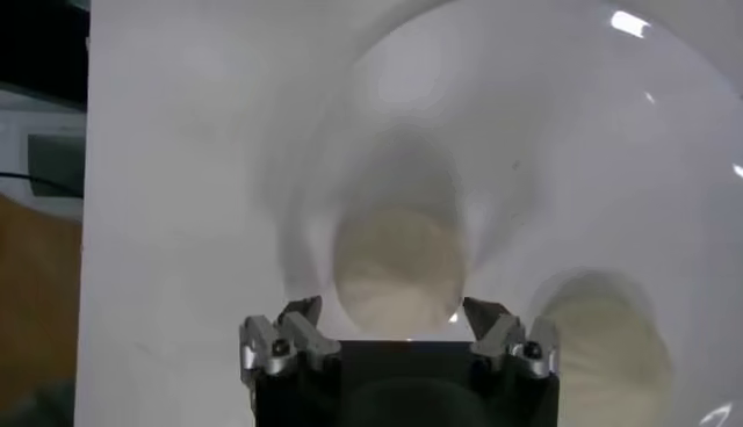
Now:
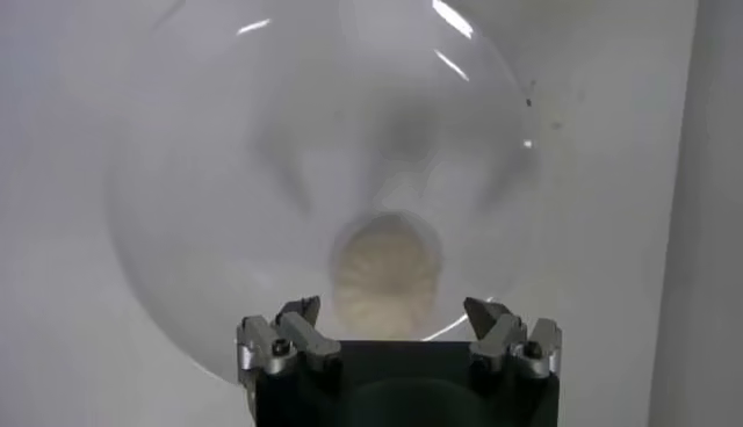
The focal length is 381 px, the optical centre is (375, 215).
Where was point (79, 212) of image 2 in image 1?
[245, 298]
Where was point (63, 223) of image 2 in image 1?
[229, 311]
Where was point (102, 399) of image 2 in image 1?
out of view
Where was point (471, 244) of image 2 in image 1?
[691, 297]
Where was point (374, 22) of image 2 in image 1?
[555, 50]
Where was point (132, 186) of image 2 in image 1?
[301, 264]
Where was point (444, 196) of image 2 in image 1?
[651, 243]
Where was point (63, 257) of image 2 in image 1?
[231, 348]
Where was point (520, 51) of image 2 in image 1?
[725, 58]
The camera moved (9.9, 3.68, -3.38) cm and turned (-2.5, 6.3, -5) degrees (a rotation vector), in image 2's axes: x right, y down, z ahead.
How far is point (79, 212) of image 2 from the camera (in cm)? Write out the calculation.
In image 1: (245, 298)
Lens distortion: small
With the camera's turn undone = (245, 298) rotated by (2.5, -6.3, 5) degrees = (191, 270)
Shift in x = 191 - 79 = 112 px
Pixels from centre = 191 - 375 = -184 px
Depth = (focal length * move right - pixels from centre * move ahead) / shift = (381 * 9.9 - (-184) * (-3.38)) / 112 = (3771.9 - 621.92) / 112 = 3149.98 / 112 = 28.1 cm
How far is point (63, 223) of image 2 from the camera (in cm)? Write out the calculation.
In image 1: (229, 311)
Lens distortion: small
With the camera's turn undone = (229, 311) rotated by (2.5, -6.3, 5) degrees = (173, 283)
Shift in x = 173 - 63 = 110 px
Pixels from centre = 173 - 375 = -202 px
Depth = (focal length * move right - pixels from centre * move ahead) / shift = (381 * 9.9 - (-202) * (-3.38)) / 110 = (3771.9 - 682.76) / 110 = 3089.14 / 110 = 28.1 cm
